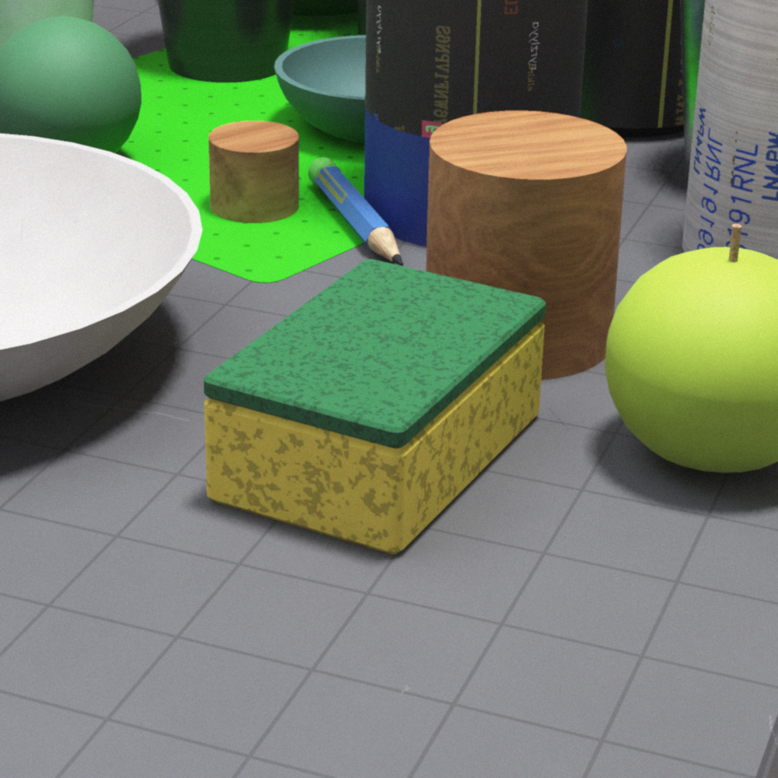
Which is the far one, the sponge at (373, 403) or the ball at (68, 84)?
The ball.
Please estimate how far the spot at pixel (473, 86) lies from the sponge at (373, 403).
18.9 cm.
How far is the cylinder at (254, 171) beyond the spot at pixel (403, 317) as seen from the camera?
14.5 cm.
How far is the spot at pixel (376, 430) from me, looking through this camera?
49.0 cm.
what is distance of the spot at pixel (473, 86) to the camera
65.4 cm.
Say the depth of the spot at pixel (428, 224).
60.1 cm.
